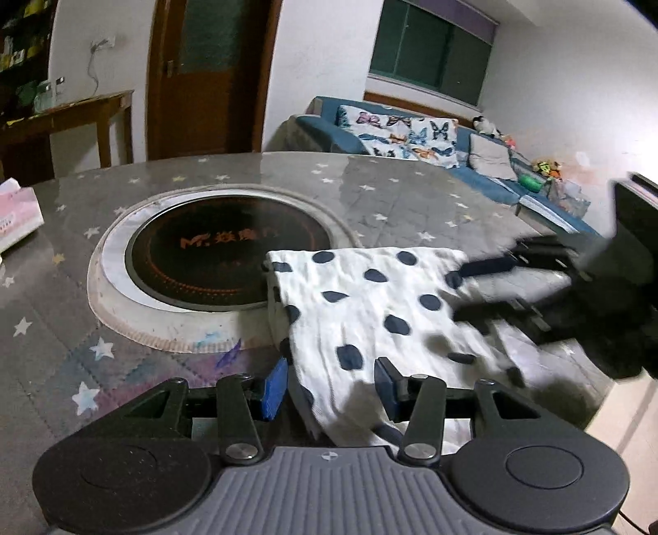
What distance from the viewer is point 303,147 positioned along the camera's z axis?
69.92 inches

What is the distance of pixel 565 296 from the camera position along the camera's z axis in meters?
0.154

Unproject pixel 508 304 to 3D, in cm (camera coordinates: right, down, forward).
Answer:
(11.6, 1.0, 17.6)

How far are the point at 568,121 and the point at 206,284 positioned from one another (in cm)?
350.2

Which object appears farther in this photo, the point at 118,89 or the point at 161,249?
the point at 118,89

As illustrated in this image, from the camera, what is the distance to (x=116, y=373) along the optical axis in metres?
0.166

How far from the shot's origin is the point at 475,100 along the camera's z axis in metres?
3.030

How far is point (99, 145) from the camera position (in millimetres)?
1004

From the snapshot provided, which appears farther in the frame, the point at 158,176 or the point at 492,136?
the point at 492,136

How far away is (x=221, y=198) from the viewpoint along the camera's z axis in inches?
15.74

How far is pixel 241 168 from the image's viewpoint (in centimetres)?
49.8

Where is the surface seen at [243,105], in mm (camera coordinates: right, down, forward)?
(-685, -1431, 2014)

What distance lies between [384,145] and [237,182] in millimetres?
1897

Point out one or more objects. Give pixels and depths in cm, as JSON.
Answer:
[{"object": "round black induction cooktop", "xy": [222, 255], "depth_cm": 29.6}, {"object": "table", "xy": [391, 194], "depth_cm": 51.0}, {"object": "sofa", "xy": [411, 136], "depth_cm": 218.0}]

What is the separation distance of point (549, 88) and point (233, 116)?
3.174 m

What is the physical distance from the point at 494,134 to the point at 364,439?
3.450m

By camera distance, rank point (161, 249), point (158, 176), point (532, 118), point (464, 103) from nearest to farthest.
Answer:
1. point (161, 249)
2. point (158, 176)
3. point (532, 118)
4. point (464, 103)

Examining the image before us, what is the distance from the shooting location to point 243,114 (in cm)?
205.2
